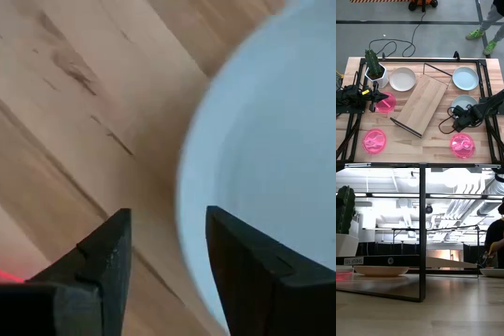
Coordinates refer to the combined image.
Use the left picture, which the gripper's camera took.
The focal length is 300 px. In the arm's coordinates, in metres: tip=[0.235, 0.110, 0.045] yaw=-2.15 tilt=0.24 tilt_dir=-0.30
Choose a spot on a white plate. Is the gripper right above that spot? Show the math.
White plate: pixel (322, 168)
Where the gripper would land: (166, 187)
Gap right in the image ≈ 0.088 m
Gap up in the image ≈ 0.011 m
Image right, in the arm's axes = (cos(yaw), sin(yaw)) = (cos(-2.15), sin(-2.15)) = (-0.547, -0.837)
Image up, in the arm's axes = (-sin(yaw), cos(yaw)) = (0.837, -0.547)
Move = gap right · image right + gap up · image up = 0.088 · (-0.547, -0.837) + 0.011 · (0.837, -0.547) = (-0.039, -0.080) m
Target = tip + move = (0.235, 0.110) + (-0.039, -0.080) = (0.196, 0.030) m
Length of the move = √((-0.039)² + (-0.080)²) = 0.089 m
Lined up (within 0.02 m)? 0.089 ≥ 0.02, so no
